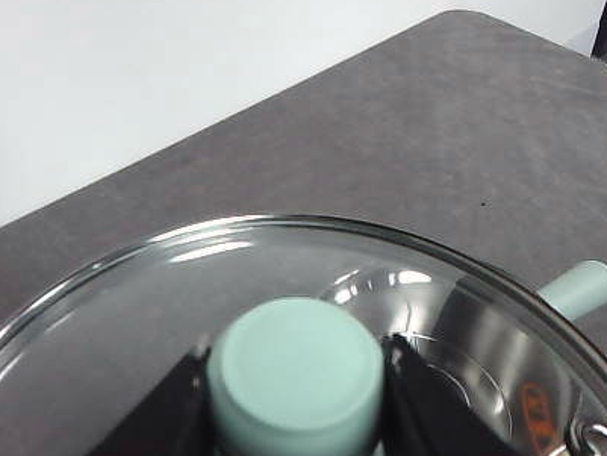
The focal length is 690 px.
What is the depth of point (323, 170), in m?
0.73
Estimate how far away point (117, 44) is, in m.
0.64
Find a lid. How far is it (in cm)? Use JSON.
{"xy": [65, 367], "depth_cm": 15.8}
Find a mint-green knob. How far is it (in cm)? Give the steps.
Position in the image: (297, 367)
Endpoints: (211, 386), (380, 396)
Size in pixels = sqrt((380 - 211)^2 + (396 - 386)^2) = 169 px
True size ≈ 2.6 cm
Depth = focal length * true size / size in pixels = 690 * 2.6 / 169 = 10.6 cm
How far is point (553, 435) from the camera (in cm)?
14.9
